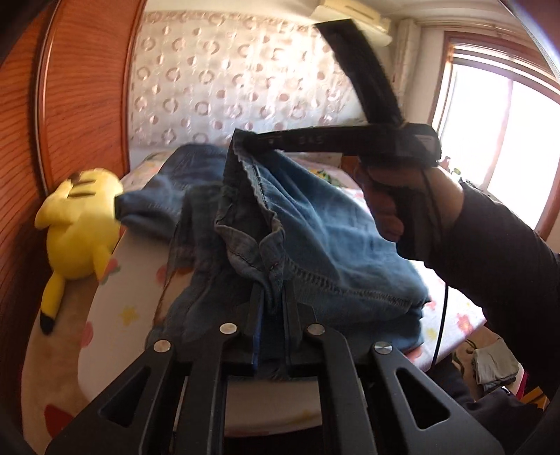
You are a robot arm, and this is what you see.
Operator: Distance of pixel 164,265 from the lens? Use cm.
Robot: 24.3 cm.
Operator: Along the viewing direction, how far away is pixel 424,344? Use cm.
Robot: 20.9 cm.
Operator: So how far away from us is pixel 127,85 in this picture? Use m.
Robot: 0.753 m.
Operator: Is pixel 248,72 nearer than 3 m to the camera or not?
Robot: Yep.
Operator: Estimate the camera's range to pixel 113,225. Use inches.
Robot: 17.6 in.
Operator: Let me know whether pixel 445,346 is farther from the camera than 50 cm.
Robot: Nope.
